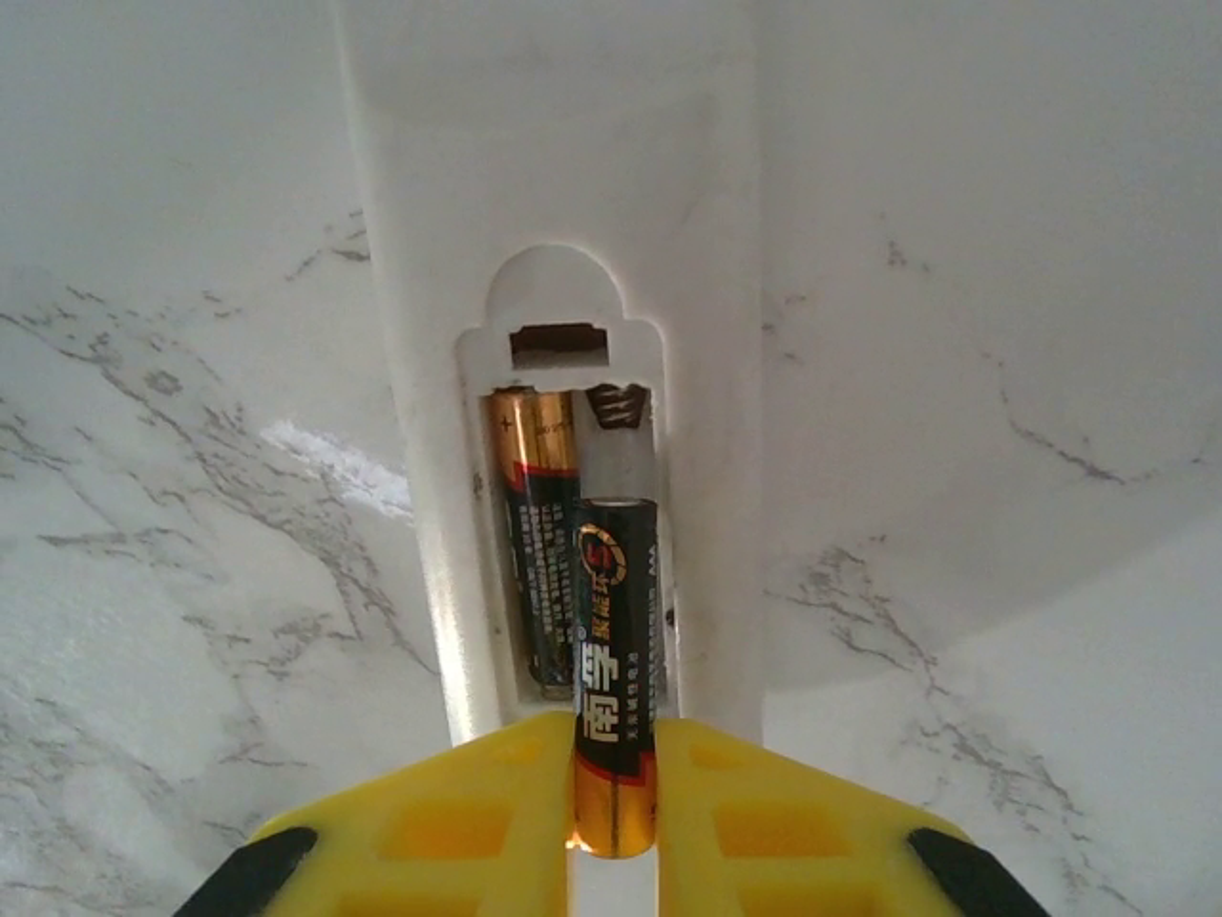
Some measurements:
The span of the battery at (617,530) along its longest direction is 4.0 centimeters.
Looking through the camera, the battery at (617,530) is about 8.5 centimeters away.
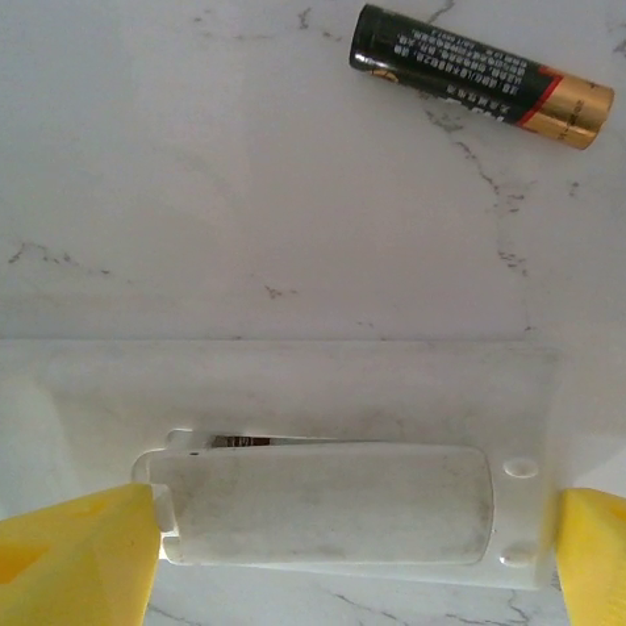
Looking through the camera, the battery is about 8.2 centimeters away.
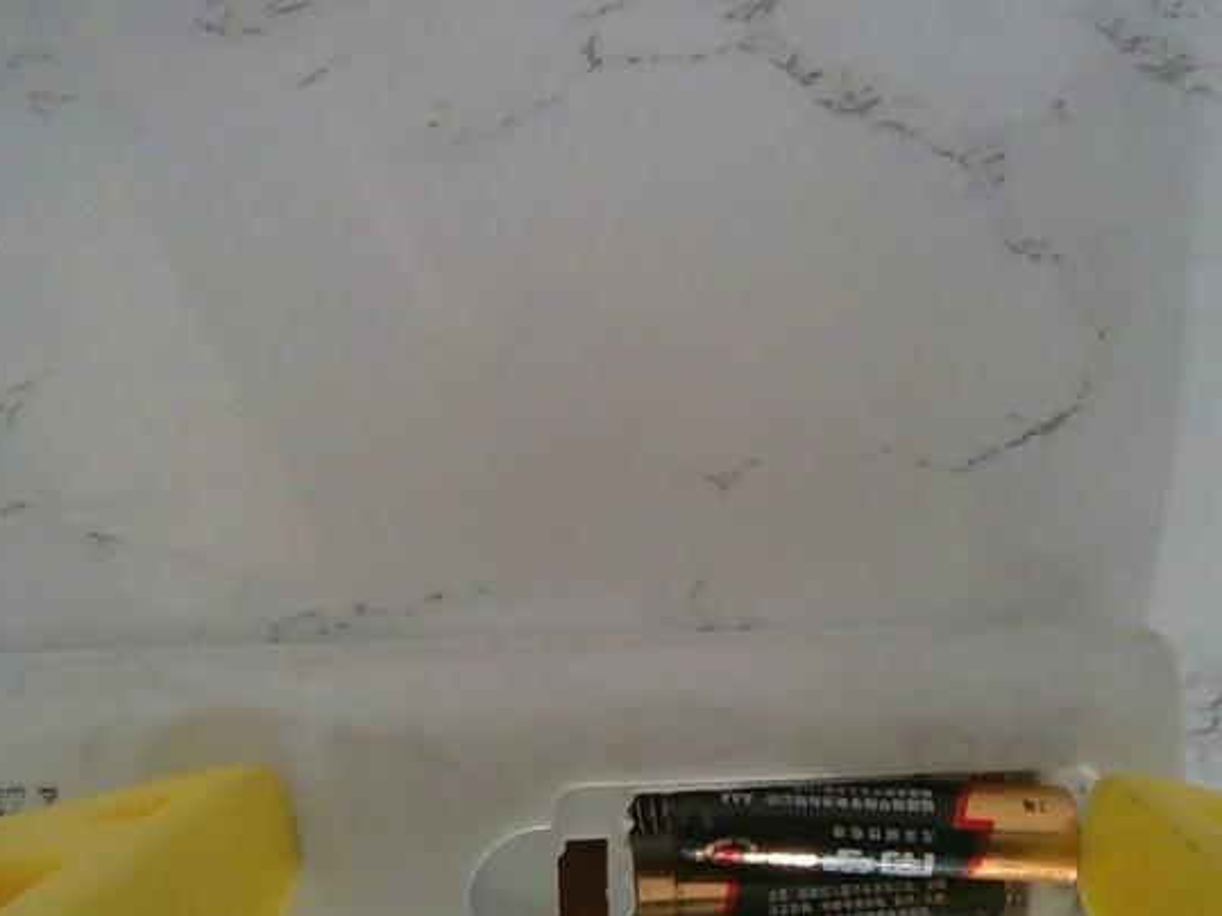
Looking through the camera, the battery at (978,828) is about 9.4 centimeters away.
